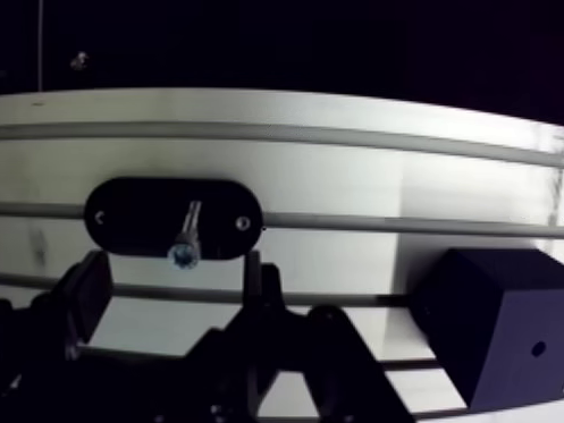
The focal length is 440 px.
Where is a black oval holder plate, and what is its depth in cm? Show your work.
Pixel: (136, 206)
Edges: (84, 216), (262, 220)
Apparent span = sqrt((262 - 84)**2 + (220 - 216)**2) = 178 px
Real span ~ 10.3 cm
Depth = focal length * real span / apparent span = 440 * 10.3 / 178 = 25.5 cm
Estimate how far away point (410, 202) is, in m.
0.248
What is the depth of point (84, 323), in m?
0.142
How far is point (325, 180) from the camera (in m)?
0.246
